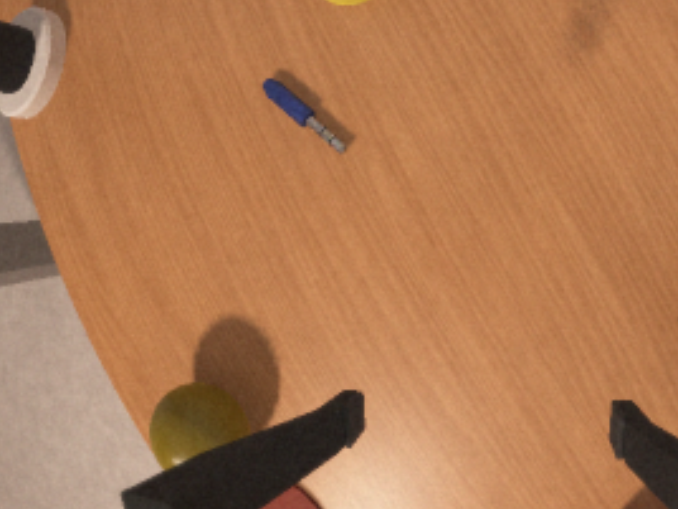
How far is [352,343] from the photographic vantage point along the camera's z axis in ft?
1.043

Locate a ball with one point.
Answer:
[196,424]

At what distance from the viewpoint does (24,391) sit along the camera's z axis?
1.762m

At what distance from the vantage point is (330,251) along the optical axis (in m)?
0.317

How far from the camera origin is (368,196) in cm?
30.5

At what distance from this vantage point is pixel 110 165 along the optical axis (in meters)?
0.375

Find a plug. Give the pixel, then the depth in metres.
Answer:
[299, 112], 0.303 metres

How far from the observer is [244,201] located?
0.335 metres

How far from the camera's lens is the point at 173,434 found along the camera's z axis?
0.297 meters

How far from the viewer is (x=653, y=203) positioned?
24.8cm
